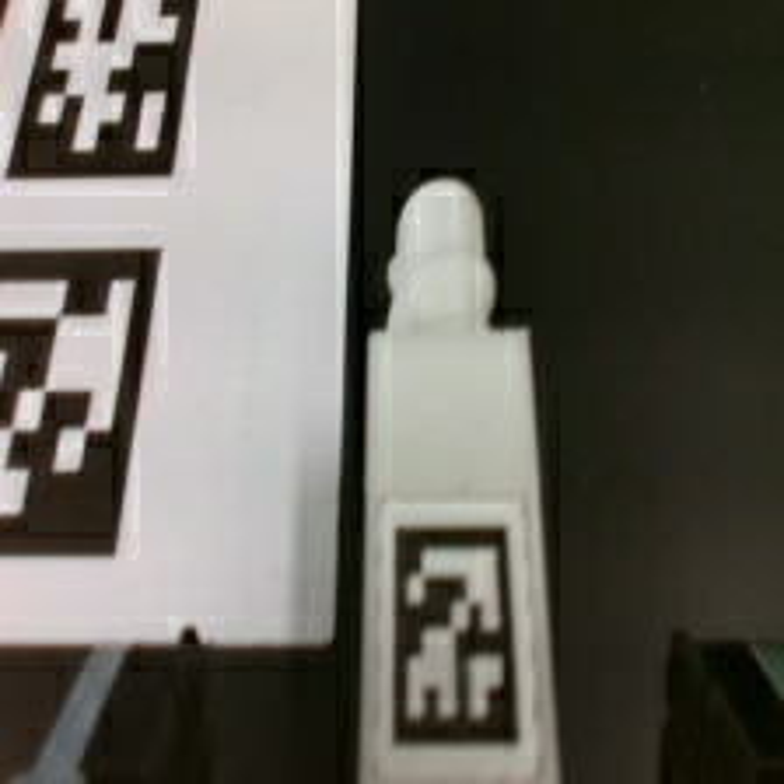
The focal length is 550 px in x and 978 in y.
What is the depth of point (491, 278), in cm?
11.8
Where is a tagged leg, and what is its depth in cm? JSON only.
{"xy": [446, 491], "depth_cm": 9.6}
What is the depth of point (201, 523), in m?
0.126
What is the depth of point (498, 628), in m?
0.089
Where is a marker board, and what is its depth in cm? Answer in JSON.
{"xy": [176, 351], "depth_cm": 13.8}
